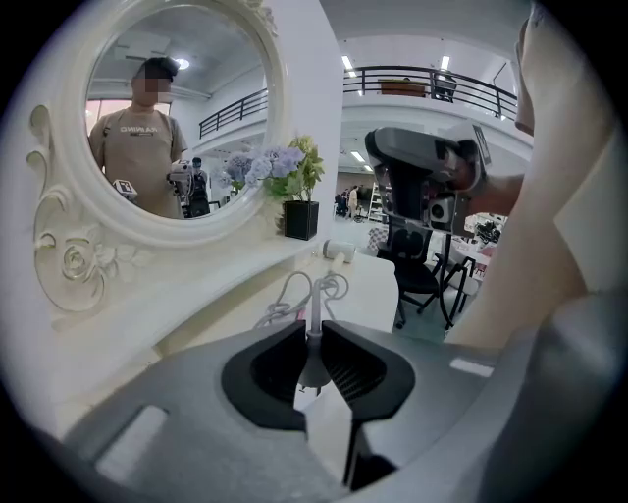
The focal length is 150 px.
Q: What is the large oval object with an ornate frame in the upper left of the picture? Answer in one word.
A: Mirror
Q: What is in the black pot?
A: Purple flowers and green leaves
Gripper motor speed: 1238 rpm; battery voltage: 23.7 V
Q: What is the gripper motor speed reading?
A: 1238 rpm
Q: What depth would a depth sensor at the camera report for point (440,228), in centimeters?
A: Approx. 15.6 cm.
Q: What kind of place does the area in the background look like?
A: It is a large indoor space with white walls and an upper balcony with a dark railing.
